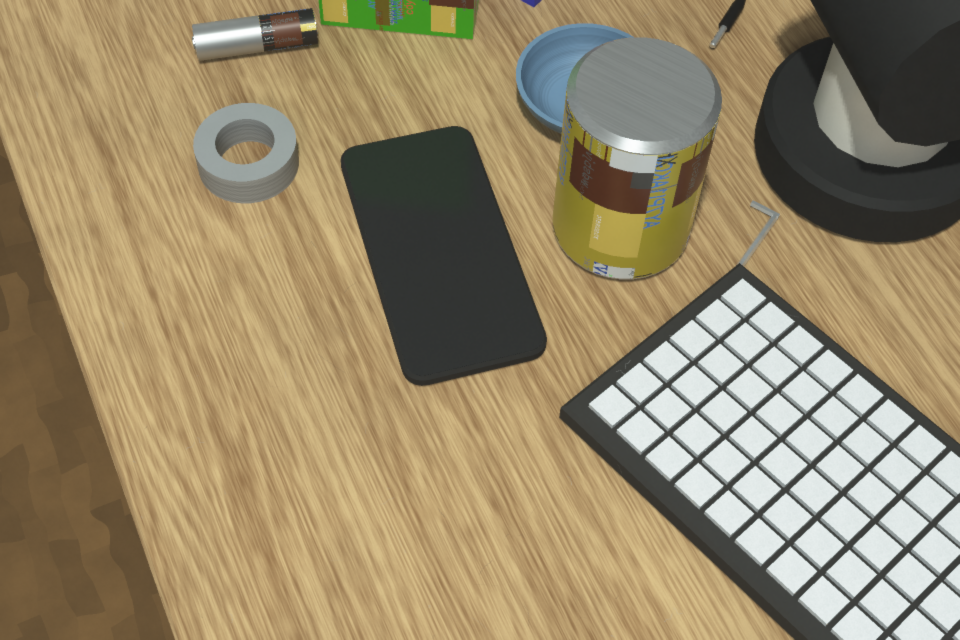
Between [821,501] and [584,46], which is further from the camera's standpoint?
[584,46]

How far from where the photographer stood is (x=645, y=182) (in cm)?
66.2

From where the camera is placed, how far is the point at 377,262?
2.386 ft

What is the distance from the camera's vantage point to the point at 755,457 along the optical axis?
661mm

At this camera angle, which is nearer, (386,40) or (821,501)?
(821,501)

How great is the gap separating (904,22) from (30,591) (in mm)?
1282

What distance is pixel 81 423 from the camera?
1725mm

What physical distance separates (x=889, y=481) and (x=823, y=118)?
203mm

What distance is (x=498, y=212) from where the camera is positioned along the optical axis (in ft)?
2.452

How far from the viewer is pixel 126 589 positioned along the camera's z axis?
1.609 metres

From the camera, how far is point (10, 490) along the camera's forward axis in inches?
65.90

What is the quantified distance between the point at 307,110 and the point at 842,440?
1.139 feet

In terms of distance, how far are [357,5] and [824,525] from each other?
0.398 m

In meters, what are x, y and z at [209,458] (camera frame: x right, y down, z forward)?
(-0.130, 0.067, 0.672)

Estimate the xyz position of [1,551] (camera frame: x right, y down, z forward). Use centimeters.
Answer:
(-55.9, 27.0, 163.1)

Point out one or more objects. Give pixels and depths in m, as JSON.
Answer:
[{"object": "hex key", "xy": [762, 233], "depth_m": 0.749}, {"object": "phone", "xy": [441, 256], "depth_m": 0.730}]

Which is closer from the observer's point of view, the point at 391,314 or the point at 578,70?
the point at 578,70

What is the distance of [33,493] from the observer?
1.672m
